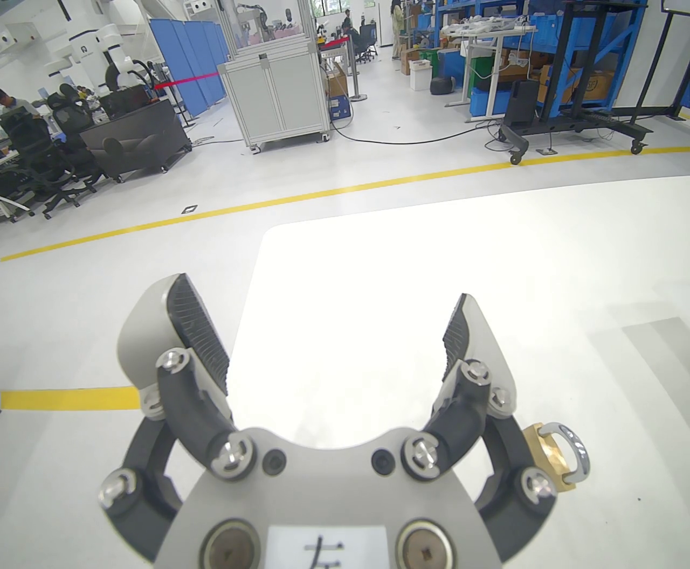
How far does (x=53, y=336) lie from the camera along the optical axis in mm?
1432

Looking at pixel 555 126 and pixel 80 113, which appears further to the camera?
pixel 80 113

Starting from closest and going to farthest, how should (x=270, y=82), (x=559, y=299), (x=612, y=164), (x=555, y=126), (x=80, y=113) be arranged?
(x=559, y=299) → (x=612, y=164) → (x=555, y=126) → (x=270, y=82) → (x=80, y=113)

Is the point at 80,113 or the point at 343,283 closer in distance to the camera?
the point at 343,283

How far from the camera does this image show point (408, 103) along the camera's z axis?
3.403m

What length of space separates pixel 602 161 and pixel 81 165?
5.472 m

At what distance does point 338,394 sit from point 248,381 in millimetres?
101

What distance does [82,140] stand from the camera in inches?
116.56

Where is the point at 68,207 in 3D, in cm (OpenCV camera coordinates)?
(-338.2, -97.9, 302.9)

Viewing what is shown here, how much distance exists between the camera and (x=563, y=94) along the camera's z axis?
1999 mm

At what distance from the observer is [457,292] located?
313 millimetres

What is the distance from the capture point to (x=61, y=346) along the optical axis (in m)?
1.365

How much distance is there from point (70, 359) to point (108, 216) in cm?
190.8

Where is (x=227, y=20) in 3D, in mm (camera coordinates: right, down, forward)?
(-1004, -2442, 2192)

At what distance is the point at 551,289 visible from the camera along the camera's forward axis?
0.293 m

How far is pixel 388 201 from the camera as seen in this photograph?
1.778 metres

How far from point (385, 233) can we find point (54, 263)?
9.878ft

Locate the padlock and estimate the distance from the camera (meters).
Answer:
(554, 455), 0.178 meters
